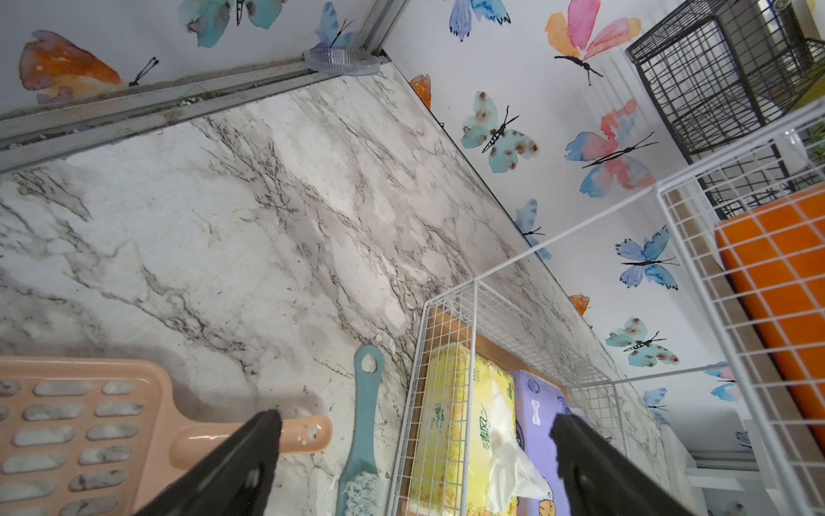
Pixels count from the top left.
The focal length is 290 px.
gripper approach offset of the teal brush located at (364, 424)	10.0 centimeters
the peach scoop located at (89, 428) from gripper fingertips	18.0 centimeters
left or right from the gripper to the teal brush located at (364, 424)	left
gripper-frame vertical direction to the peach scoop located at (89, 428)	down
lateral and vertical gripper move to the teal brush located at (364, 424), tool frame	4.4 centimeters left / 13.8 centimeters down
